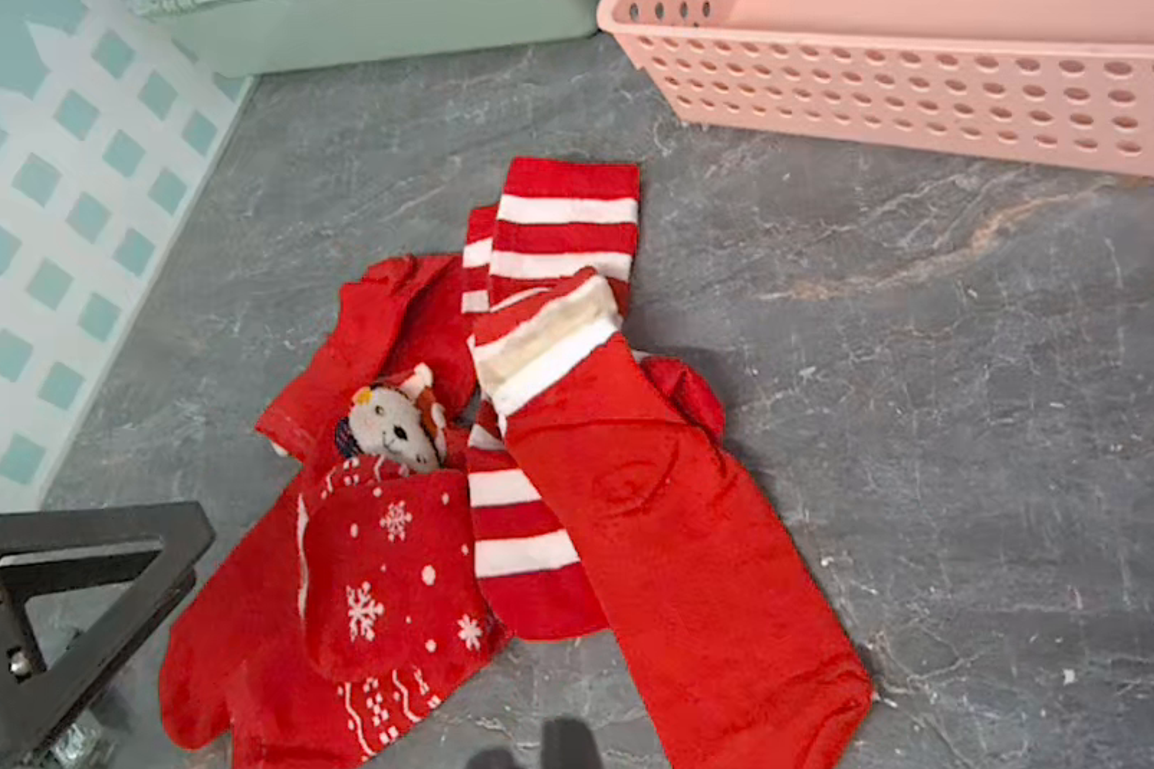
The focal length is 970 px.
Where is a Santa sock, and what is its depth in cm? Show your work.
Position in the image: (562, 233)
Opposite edges: (495, 231), (637, 239)
Span in pixels = √((637 − 495)² + (239 − 231)²) = 142 px
Actual span ≈ 7.8 cm
Distance = focal length × actual span ÷ span in pixels = 970 × 7.8 ÷ 142 = 53.3 cm
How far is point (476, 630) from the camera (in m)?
0.425
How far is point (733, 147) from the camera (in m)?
0.522
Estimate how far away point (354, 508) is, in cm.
45.6
